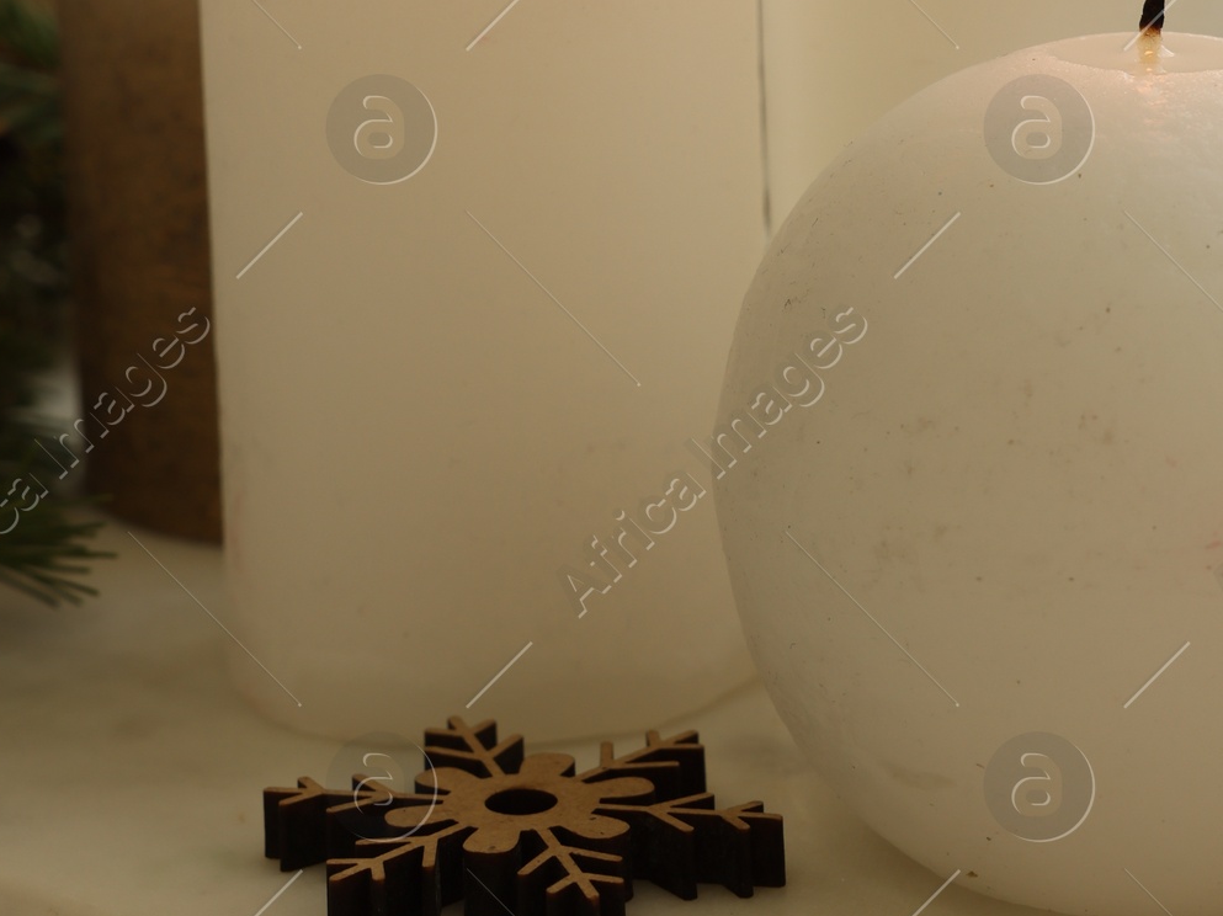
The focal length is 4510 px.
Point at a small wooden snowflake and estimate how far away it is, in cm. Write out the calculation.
Position in the image: (521, 839)
Endpoints: (267, 845), (781, 832)
Size in the image = sqrt((781 - 267)**2 + (845 - 832)**2) = 514 px
True size ~ 5.8 cm
Distance from the camera = focal length * true size / size in the image = 4510 * 5.8 / 514 = 50.9 cm
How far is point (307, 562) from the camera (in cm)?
54.5
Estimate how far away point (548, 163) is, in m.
0.538
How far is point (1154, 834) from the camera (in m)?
0.485
